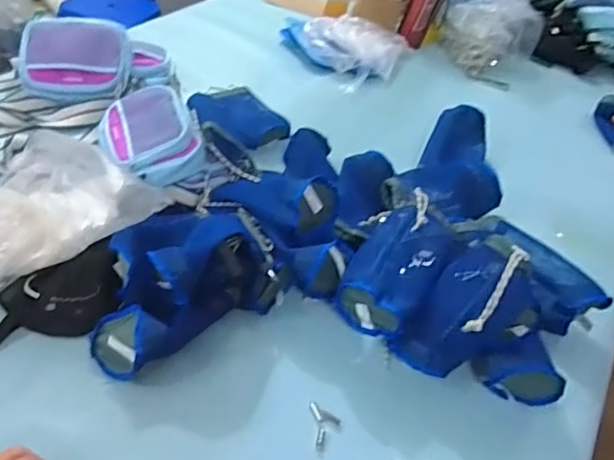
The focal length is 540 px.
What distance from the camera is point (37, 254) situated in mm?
646

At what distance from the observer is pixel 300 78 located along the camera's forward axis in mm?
1407

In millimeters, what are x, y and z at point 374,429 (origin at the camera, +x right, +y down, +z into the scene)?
(80, 259, 743)

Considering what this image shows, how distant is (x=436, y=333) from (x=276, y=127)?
1.800 ft

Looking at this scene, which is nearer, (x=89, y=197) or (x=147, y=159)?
(x=89, y=197)

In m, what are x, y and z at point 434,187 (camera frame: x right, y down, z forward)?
(0.234, -0.083, 1.132)

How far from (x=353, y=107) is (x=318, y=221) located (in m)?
0.589

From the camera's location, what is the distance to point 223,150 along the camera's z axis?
936mm

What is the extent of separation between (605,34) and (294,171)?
1.308 m

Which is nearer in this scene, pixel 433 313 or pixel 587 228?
pixel 433 313

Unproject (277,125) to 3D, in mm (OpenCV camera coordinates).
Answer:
(-67, -217, 1131)

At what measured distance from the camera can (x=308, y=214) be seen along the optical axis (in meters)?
0.829

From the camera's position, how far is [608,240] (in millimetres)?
1304

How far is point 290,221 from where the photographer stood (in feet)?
2.652

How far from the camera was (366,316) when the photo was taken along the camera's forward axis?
78.5 centimetres

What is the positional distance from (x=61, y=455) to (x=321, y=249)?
434 millimetres

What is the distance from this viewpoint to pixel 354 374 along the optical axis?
0.793 meters

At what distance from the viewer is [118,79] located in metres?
1.045

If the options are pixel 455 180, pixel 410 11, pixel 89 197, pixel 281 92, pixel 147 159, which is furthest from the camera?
pixel 410 11

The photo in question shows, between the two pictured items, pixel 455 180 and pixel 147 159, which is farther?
pixel 455 180

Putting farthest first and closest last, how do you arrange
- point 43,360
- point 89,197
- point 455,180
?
point 455,180 > point 89,197 > point 43,360

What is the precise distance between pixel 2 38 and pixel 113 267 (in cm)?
174.5

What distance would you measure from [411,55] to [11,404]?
138.1 centimetres
